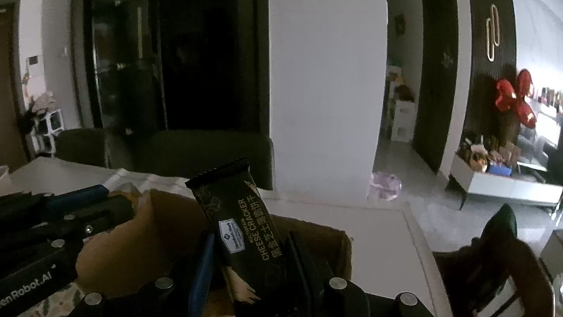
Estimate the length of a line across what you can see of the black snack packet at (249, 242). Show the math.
Real span ≈ 2.9 cm
Endpoints: (221, 253), (277, 233)
Apparent span = √((277 − 221)² + (253 − 233)²) = 59 px
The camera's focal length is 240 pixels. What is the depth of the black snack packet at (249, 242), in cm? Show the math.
Depth = focal length × real span / apparent span = 240 × 2.9 / 59 = 11.8 cm
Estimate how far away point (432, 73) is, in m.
2.14
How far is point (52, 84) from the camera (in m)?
1.54
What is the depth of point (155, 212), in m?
0.29
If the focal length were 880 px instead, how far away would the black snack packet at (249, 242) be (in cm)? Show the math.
Depth = focal length × real span / apparent span = 880 × 2.9 / 59 = 43.3 cm
